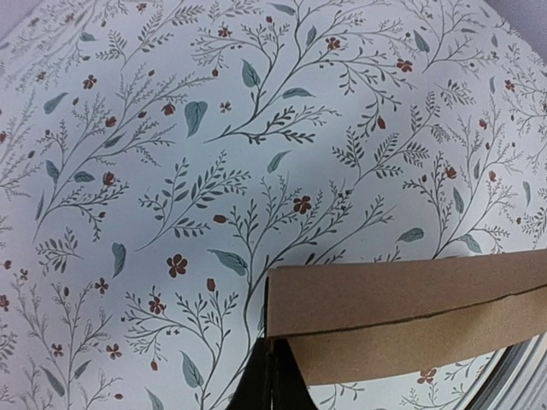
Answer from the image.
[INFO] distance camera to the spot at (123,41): 24.6 cm.
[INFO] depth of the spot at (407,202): 22.3 cm.
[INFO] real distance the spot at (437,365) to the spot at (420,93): 23.7 cm.
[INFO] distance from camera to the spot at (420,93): 24.6 cm.
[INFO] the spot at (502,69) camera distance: 26.4 cm.
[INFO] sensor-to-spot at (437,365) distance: 11.3 cm.
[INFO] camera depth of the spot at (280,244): 21.3 cm.
